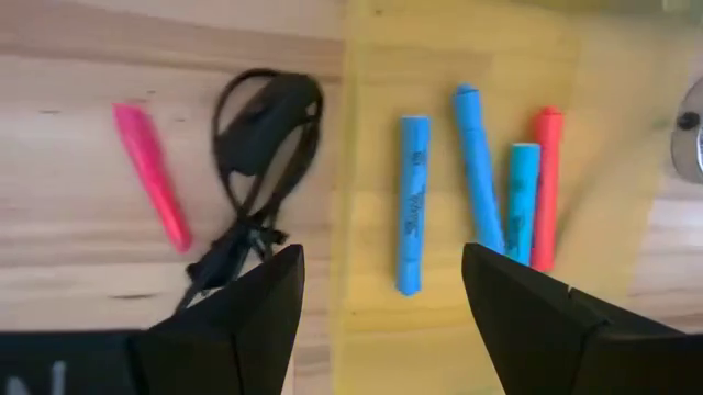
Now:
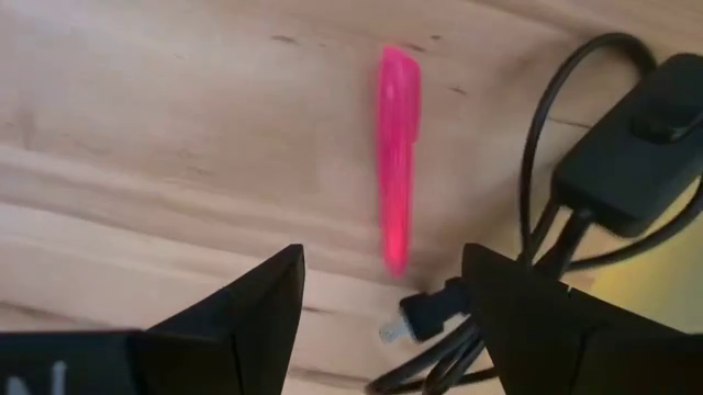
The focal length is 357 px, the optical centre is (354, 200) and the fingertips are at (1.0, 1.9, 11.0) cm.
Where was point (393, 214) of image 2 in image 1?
[162, 208]
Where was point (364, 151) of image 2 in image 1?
[130, 172]
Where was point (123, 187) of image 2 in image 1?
out of view
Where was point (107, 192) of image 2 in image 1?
out of view
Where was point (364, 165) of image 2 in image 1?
[133, 181]
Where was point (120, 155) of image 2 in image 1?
out of view
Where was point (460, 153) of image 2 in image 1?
[197, 158]
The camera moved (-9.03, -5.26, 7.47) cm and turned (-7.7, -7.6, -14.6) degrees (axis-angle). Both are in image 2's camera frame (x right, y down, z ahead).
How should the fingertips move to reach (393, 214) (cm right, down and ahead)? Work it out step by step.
In image 1: (162, 208)
Lens distortion: small
Without the rotation = (162, 208) rotated by (7.7, 7.6, 14.6) degrees = (226, 120)
Shift in x = 226 − 393 = -167 px
Pixels from centre = 226 − 354 = -128 px
Depth = (focal length × move right − pixels from centre × move ahead) ÷ shift = (357 × (-9.03) − (-128) × 7.47) ÷ (-167) = (-3223.71 − (-956.16)) ÷ (-167) = -2267.55 ÷ (-167) = 13.6 cm
Right of the camera = (x − centre x) × depth ÷ focal length = (393 − 354) × 13.6 ÷ 357 = 1.5 cm
Down from the camera = (y − centre y) × depth ÷ focal length = (214 − 200) × 13.6 ÷ 357 = 0.5 cm
From the fingertips = (right, down, depth) − fingertips = (1.5, 0.5, 13.6) − (1.0, 1.9, 11.0) = (0.5, -1.4, 2.6) cm
If I closed now, would that point be between the fingertips? no
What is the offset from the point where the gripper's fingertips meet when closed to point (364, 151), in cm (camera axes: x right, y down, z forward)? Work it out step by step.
In image 1: (130, 172)
Lens distortion: small
Without the rotation = (130, 172) rotated by (7.7, 7.6, 14.6) degrees = (205, 79)
Shift in x = 205 − 364 = -159 px
Pixels from centre = 205 − 354 = -149 px
Depth = (focal length × move right − pixels from centre × move ahead) ÷ shift = (357 × (-9.03) − (-149) × 7.47) ÷ (-159) = (-3223.71 − (-1113.03)) ÷ (-159) = -2110.68 ÷ (-159) = 13.3 cm
Right of the camera = (x − centre x) × depth ÷ focal length = (364 − 354) × 13.3 ÷ 357 = 0.4 cm
Down from the camera = (y − centre y) × depth ÷ focal length = (151 − 200) × 13.3 ÷ 357 = -1.8 cm
From the fingertips = (right, down, depth) − fingertips = (0.4, -1.8, 13.3) − (1.0, 1.9, 11.0) = (-0.6, -3.7, 2.3) cm
If I closed now, would that point be between the fingertips? no
